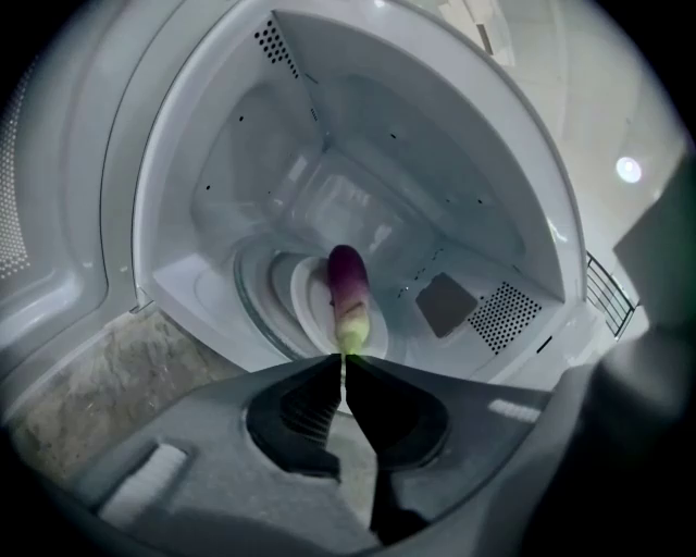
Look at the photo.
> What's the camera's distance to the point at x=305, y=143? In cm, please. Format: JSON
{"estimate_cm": 20.0}
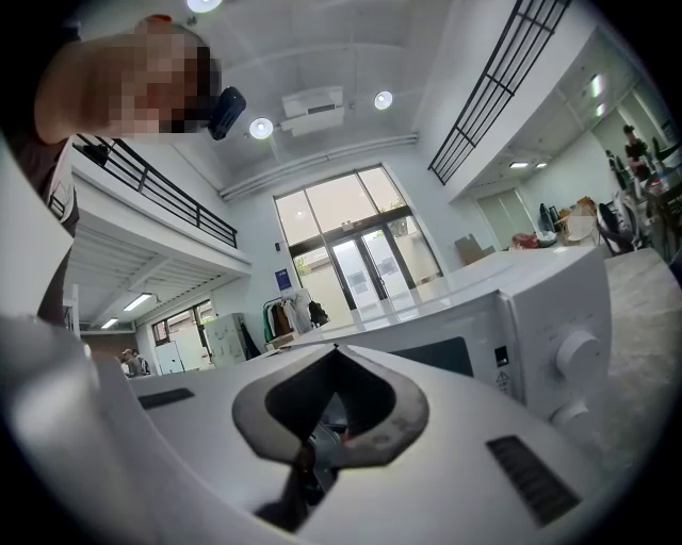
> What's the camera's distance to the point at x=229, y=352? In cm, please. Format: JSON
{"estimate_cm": 278.3}
